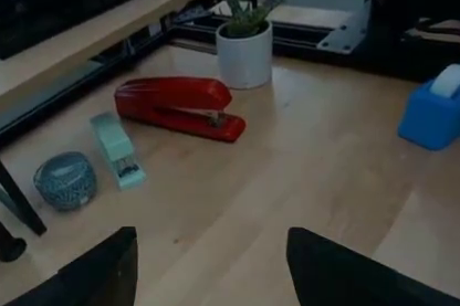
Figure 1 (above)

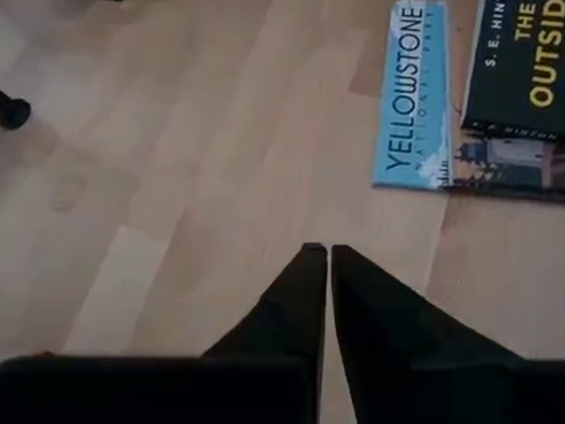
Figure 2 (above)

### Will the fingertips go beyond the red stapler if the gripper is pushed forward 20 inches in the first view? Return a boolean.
true

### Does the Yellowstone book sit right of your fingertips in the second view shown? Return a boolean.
true

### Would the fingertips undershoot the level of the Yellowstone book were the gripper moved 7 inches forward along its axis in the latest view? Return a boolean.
true

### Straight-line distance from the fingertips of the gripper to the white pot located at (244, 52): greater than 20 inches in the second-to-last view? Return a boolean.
false

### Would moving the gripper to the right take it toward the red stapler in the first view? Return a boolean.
false

